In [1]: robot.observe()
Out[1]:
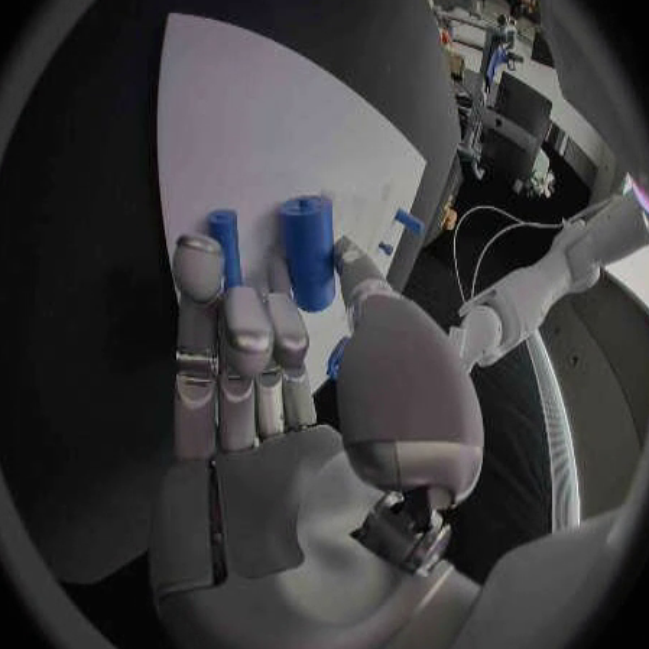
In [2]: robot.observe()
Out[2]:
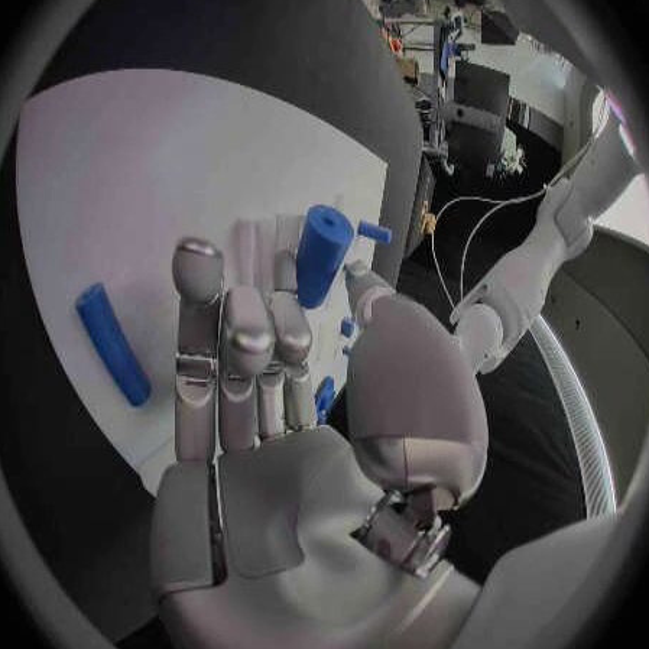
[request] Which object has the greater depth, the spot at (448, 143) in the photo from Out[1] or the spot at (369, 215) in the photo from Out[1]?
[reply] Looks like the spot at (448, 143) in the photo from Out[1].
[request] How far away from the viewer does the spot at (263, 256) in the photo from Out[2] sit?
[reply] About 125 millimeters from the camera.
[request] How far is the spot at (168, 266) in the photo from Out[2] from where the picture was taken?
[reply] The spot at (168, 266) in the photo from Out[2] sits about 74 millimeters away.
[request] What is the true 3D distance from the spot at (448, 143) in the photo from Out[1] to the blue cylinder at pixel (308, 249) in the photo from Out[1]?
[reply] I get 502 millimeters.
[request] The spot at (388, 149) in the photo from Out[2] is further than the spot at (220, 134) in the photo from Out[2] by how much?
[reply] Roughly 183 millimeters farther from the camera.
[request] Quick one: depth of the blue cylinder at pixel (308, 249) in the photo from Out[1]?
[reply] Maybe 113 millimeters.
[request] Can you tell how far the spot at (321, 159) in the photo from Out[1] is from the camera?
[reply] I'd estimate 113 millimeters.
